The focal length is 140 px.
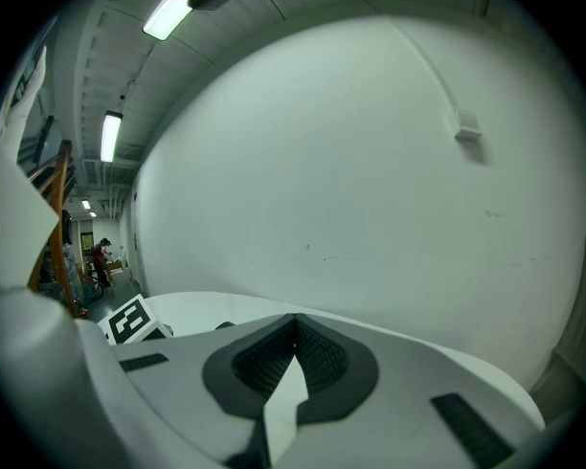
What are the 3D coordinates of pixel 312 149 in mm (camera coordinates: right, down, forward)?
(62, -270, 423)

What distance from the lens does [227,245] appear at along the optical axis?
614 mm

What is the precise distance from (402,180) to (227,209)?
25.35 inches

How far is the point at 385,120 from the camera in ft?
1.049

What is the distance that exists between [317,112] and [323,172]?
0.227 metres

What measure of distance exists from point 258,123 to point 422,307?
868mm

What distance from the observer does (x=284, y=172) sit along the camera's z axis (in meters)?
0.470

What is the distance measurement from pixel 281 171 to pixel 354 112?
0.307 meters

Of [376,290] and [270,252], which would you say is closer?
[376,290]

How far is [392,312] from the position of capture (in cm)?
34.2

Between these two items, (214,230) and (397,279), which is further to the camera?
(214,230)

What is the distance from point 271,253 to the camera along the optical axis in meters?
0.511

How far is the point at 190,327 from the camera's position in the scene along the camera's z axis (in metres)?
0.341

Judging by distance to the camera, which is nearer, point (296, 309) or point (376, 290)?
point (376, 290)

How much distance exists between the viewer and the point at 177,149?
0.853 metres

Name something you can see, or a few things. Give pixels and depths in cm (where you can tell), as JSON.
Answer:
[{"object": "bare white wall", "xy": [369, 166], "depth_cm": 35.7}, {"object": "surface-mounted box", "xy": [466, 123]}]

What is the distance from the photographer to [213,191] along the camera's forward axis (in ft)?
2.109

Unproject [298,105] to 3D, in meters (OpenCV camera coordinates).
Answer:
(0.019, -0.473, 0.432)
